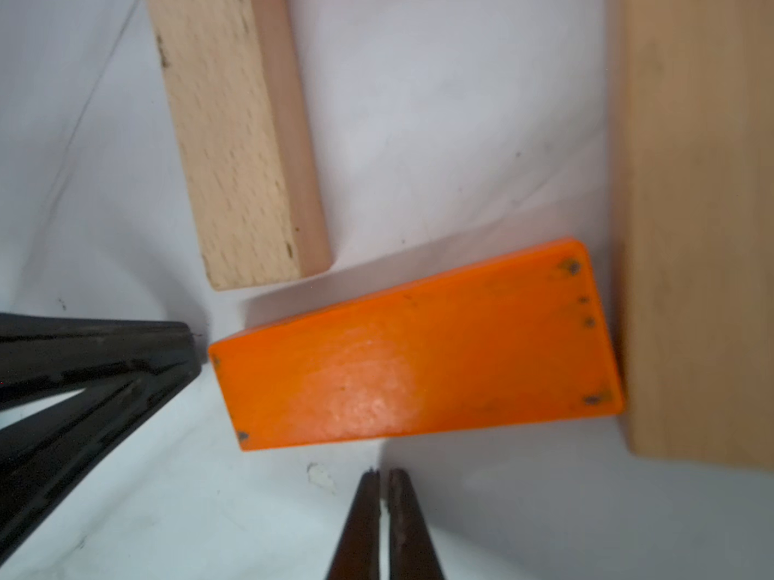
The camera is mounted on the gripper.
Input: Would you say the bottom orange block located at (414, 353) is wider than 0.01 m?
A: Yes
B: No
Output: A
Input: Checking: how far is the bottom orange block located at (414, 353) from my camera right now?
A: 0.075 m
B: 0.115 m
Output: A
